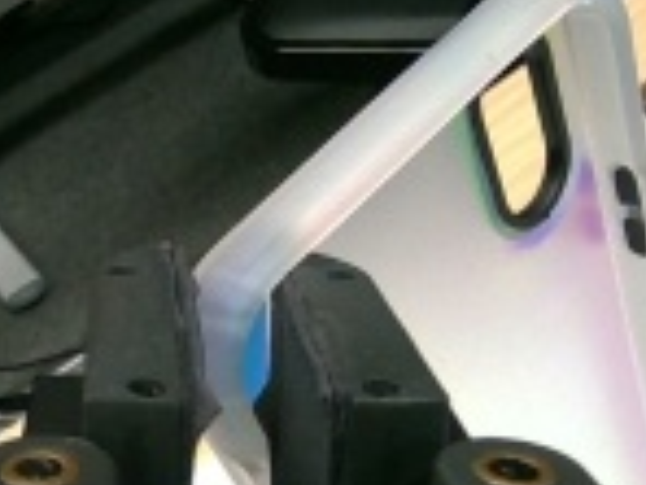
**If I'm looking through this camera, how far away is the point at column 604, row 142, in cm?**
I'd estimate 17.9 cm.

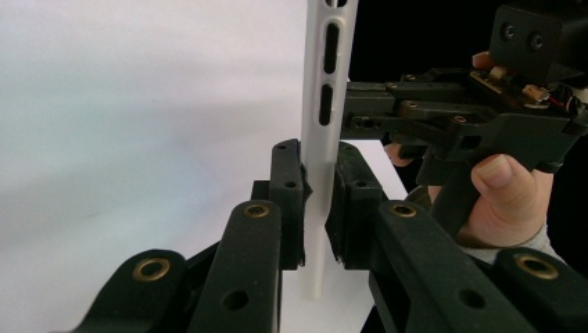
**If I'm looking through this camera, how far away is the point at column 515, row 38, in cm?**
I'd estimate 15.6 cm.

